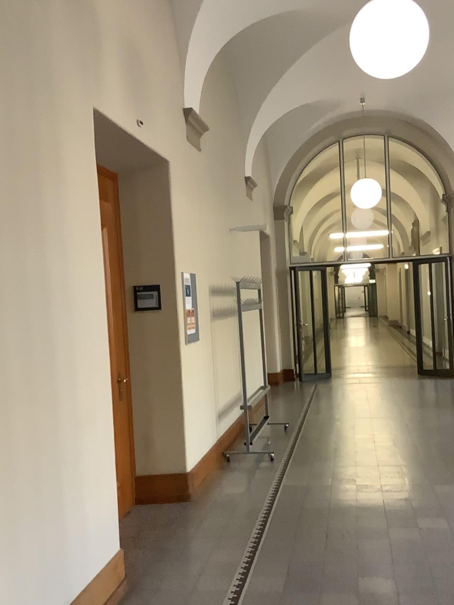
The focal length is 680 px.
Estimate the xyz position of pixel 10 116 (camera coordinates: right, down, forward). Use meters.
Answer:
(-0.88, -0.76, 2.81)

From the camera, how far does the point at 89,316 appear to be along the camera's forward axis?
3517 millimetres

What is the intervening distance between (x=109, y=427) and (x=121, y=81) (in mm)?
2174

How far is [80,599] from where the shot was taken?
3184 mm

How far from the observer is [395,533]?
4274 mm

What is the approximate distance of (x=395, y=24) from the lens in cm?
409

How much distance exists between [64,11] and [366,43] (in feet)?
5.96

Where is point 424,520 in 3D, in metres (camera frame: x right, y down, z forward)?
(1.31, 1.45, 4.46)

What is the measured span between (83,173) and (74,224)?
327mm

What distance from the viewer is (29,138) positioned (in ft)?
9.79

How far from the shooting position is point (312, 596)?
3477 mm

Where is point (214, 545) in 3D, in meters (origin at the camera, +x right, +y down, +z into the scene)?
(-0.08, 1.55, 4.30)

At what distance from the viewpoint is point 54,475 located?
3031 mm

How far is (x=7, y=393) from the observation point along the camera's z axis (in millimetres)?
2651

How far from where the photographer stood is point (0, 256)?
8.73ft
